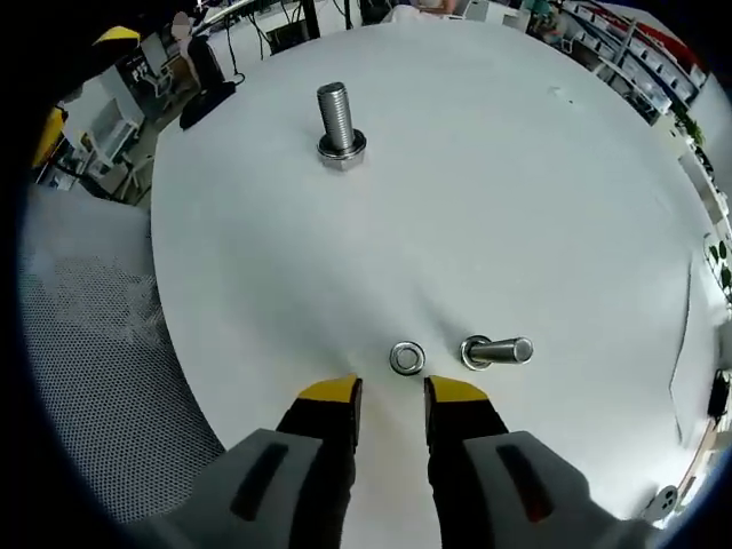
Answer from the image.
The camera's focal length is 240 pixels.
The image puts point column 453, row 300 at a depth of one hundred thirty-eight millimetres.
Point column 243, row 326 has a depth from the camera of one hundred thirty-six millimetres.
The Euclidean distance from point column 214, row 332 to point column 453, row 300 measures one hundred sixty-one millimetres.
